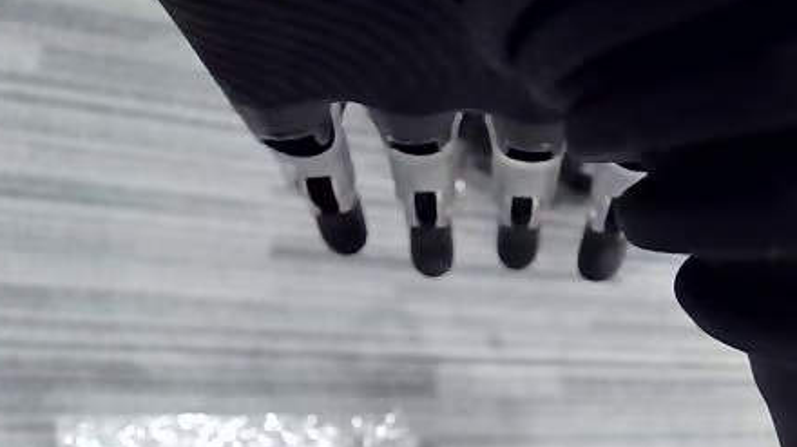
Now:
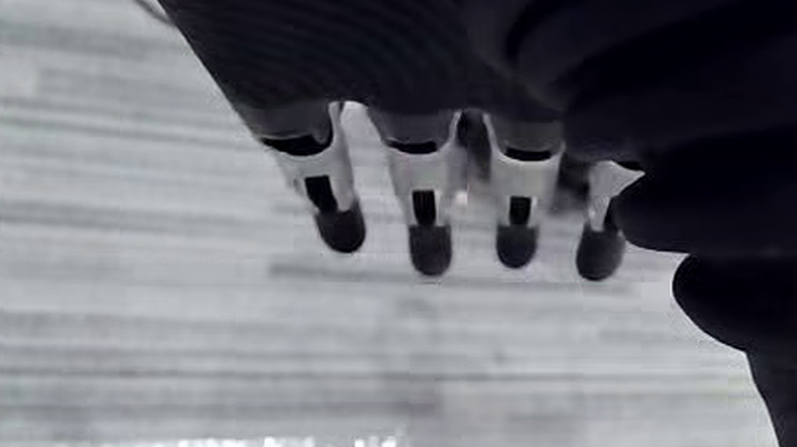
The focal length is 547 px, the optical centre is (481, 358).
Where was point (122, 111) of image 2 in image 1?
[125, 90]
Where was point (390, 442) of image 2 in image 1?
[387, 421]
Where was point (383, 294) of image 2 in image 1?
[382, 277]
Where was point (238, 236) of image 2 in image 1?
[240, 216]
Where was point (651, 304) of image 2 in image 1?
[641, 294]
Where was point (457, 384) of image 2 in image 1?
[453, 367]
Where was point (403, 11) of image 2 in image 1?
on the gripper
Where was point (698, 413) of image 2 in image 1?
[682, 398]
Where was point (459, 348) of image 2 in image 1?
[455, 331]
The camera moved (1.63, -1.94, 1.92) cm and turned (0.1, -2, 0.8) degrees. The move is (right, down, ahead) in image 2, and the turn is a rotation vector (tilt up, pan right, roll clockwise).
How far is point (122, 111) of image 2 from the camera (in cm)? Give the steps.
Same point in image 1: (125, 90)
Lens distortion: small
Corrected for the turn = (125, 90) rotated by (-0.1, 2, -0.8) degrees = (148, 102)
Parallax in x = 148 − 122 = 26 px
Pixels from centre = 148 − 481 = -333 px
Depth = (focal length × move right − pixels from centre × move ahead) / parallax = (547 × 1.63 − (-333) × 1.92) / 26 = (891.61 − (-639.36)) / 26 = 1530.97 / 26 = 58.9 cm
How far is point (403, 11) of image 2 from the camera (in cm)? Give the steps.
Same point in image 1: it moves with the camera, so can't triangulate
Depth ≈ 6.5 cm
